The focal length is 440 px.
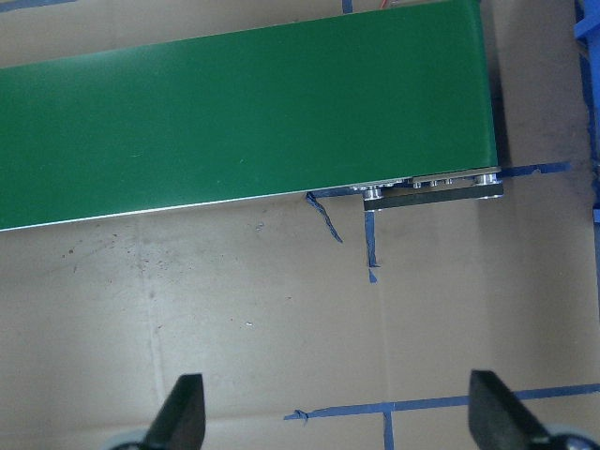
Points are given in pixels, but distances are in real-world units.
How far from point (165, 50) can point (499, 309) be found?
0.42 meters

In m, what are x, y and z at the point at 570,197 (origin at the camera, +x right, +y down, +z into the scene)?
(0.282, -0.029, 0.457)

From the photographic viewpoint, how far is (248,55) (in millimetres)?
395

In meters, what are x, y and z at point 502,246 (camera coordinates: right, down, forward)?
(0.212, 0.022, 0.462)

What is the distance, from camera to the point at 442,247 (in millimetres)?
465

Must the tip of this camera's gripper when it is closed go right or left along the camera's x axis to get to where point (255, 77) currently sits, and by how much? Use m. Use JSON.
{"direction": "left", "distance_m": 0.054}

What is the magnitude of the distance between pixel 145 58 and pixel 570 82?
425mm

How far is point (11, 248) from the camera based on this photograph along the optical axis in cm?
48.5

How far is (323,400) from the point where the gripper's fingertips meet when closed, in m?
0.35

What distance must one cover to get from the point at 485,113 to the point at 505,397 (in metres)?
0.32

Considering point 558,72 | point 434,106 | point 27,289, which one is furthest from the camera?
point 27,289

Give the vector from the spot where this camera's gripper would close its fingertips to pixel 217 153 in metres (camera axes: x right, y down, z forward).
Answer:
(-0.090, -0.124, 0.240)

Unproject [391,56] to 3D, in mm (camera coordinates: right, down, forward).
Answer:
(80, -151, 390)

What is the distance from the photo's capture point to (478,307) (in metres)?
0.47

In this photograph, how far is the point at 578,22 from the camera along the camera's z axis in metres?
0.43

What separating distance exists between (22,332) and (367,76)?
1.516 ft

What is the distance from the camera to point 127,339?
1.590 feet

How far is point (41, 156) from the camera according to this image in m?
0.41

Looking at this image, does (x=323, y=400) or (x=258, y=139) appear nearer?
(x=258, y=139)

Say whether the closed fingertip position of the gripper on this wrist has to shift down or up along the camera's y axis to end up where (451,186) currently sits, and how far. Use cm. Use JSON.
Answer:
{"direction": "up", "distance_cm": 9.3}

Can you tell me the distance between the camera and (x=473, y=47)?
0.39 metres

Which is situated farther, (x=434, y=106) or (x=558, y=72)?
(x=558, y=72)

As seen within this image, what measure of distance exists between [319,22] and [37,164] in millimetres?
292

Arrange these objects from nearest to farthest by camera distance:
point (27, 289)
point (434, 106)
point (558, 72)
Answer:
point (434, 106) < point (558, 72) < point (27, 289)

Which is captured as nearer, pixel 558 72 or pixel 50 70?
pixel 50 70

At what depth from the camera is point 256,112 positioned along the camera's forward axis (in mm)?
397

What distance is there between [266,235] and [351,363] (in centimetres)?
16.6
